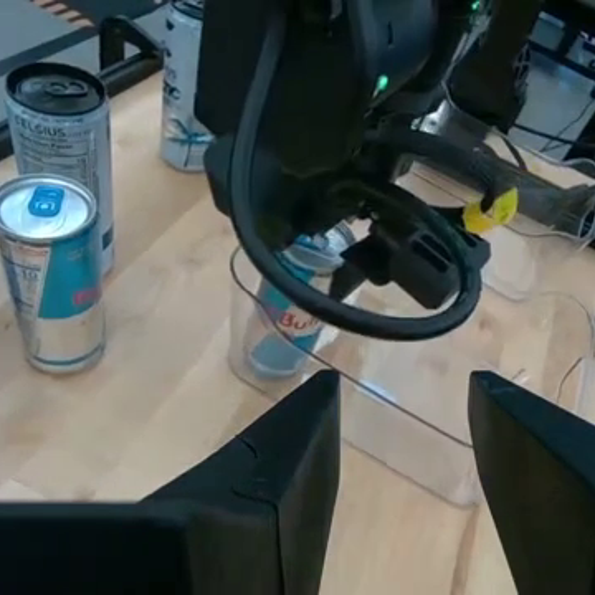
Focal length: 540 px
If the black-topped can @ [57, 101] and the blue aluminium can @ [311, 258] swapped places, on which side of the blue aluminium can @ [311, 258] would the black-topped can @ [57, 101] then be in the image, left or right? Right.
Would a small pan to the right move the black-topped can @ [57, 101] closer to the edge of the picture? Yes.
